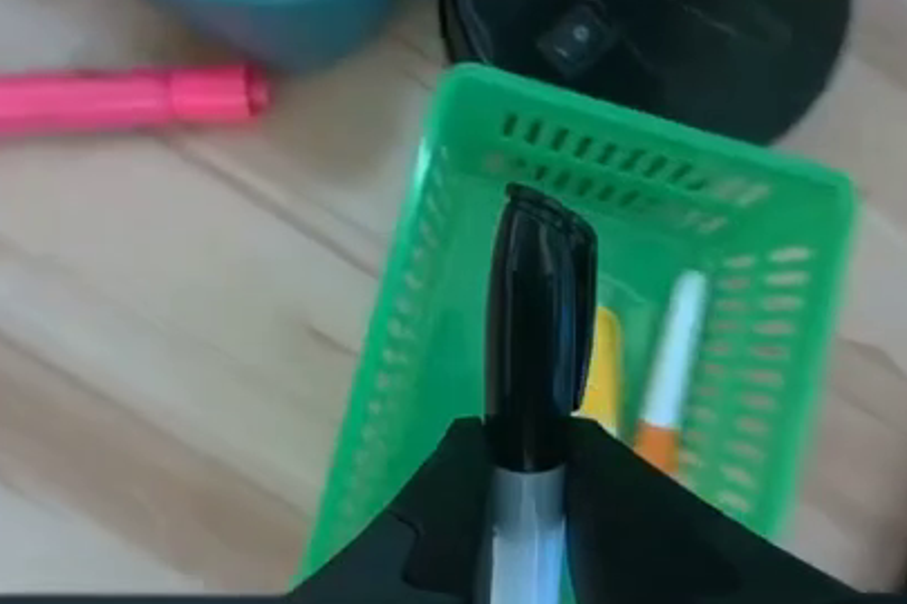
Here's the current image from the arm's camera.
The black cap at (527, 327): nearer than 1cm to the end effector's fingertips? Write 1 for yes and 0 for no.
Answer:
0
